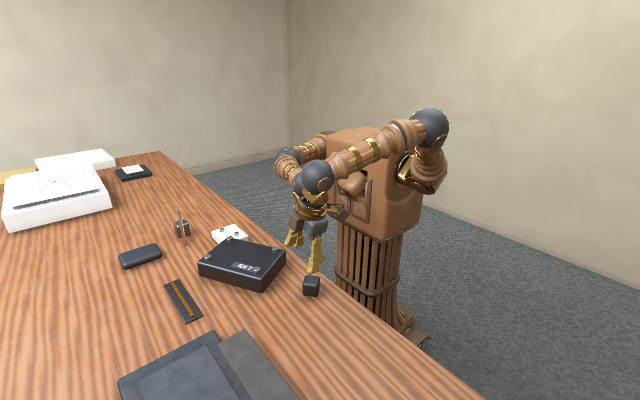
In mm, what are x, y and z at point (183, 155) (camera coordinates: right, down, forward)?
(-1651, -538, 3880)

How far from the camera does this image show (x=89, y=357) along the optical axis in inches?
30.52

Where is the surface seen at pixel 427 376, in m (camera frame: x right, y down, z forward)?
(0.247, 0.406, 0.738)

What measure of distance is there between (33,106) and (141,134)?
89.2 cm

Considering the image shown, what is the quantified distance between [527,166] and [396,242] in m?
1.77

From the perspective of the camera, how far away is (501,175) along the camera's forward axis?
2.62 meters

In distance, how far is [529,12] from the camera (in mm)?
2194

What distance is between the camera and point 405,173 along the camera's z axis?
107.2 cm

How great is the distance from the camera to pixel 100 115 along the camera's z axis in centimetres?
321.8

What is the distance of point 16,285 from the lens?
1005 millimetres

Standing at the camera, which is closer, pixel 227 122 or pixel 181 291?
pixel 181 291

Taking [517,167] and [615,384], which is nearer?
[615,384]

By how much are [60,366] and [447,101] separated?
2.96 metres

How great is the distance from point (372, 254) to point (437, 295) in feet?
3.50

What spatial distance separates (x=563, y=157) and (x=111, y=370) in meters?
2.77

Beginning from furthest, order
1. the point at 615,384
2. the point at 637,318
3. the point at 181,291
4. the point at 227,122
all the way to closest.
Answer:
1. the point at 227,122
2. the point at 637,318
3. the point at 615,384
4. the point at 181,291

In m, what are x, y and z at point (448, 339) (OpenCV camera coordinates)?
(0.706, 0.767, 1.763)

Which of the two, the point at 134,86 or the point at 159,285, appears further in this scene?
the point at 134,86

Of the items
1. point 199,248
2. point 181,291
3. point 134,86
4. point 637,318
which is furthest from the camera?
point 134,86

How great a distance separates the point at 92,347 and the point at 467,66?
2.90m

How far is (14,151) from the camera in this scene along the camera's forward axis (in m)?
2.90

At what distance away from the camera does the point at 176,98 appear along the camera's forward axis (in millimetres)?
3618

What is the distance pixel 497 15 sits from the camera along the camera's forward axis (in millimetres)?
2343
